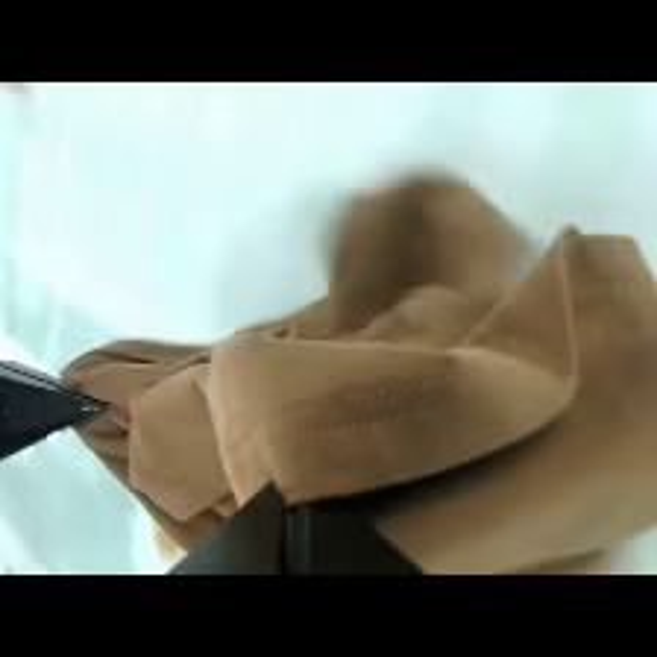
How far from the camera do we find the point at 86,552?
688 millimetres

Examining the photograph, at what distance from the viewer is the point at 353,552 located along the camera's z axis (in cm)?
14.0

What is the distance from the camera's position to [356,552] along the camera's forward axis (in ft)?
0.460
